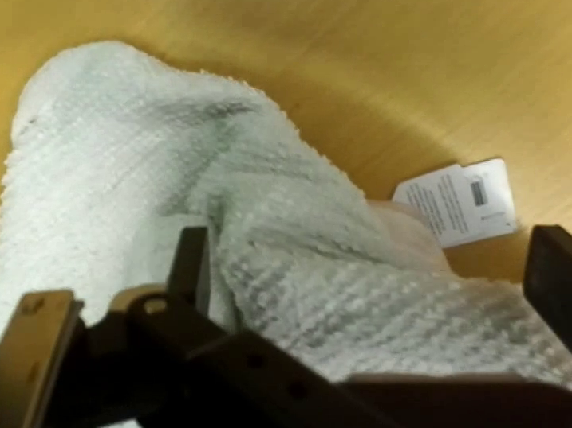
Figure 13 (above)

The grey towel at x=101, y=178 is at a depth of 23.7 cm.
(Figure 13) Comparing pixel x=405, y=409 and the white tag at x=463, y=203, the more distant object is the white tag at x=463, y=203.
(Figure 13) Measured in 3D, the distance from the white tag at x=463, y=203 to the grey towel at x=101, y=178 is 14.9 cm.
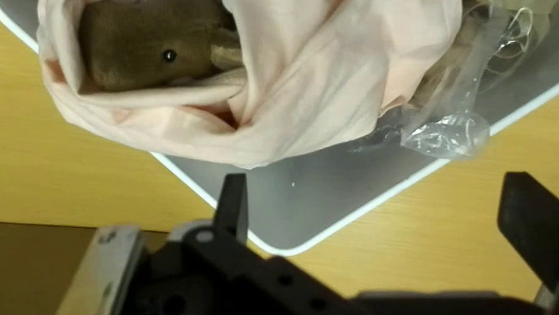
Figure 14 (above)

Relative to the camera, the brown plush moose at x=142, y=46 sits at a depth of 22.8 cm.
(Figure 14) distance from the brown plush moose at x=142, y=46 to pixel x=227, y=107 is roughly 5.0 cm
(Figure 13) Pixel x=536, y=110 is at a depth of 22.9 cm.
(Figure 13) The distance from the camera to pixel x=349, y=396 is 8.1 cm.
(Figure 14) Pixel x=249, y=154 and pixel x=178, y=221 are 38.4 cm apart.
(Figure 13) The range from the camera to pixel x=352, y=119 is 23.4 cm.
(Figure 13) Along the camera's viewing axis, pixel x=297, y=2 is 22.0 cm out.
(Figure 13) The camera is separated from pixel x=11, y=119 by 24.3 cm.
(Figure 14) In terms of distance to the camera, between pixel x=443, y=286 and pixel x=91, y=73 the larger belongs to pixel x=443, y=286.
